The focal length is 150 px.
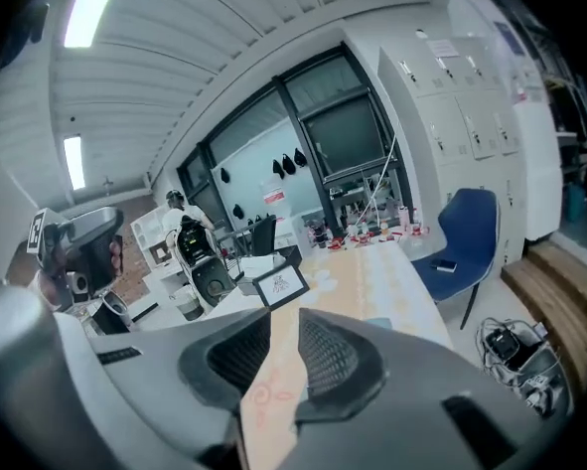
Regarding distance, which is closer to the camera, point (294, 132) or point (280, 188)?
point (280, 188)

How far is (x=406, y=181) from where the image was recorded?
1.36 meters

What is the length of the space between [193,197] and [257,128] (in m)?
1.98

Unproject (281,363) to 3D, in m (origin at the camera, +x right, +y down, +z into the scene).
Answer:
(-0.023, 0.272, 0.261)

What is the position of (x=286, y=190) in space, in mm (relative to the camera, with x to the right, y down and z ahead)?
(-93, -617, 2022)

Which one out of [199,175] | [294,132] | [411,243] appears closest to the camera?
[411,243]

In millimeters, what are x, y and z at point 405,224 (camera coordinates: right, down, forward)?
(1081, -107, 1269)

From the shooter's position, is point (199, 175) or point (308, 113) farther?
point (199, 175)

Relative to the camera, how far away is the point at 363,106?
4.339ft

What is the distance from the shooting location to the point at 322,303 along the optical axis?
1.329ft

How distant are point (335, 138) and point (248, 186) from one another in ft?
4.61

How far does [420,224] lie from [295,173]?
1.54 meters

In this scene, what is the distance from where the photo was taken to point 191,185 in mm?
2803

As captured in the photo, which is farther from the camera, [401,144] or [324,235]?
[324,235]

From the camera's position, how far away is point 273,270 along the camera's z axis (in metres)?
0.50

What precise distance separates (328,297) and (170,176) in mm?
3736

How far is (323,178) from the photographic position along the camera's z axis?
1704 mm

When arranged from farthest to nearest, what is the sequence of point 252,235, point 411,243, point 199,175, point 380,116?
point 199,175
point 380,116
point 411,243
point 252,235

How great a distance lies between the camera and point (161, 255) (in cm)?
261.0

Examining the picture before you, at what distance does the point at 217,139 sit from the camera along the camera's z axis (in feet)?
7.19

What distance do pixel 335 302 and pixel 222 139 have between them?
284.3 centimetres

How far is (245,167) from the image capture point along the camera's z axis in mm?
2117

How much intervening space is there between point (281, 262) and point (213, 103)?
2.38 metres
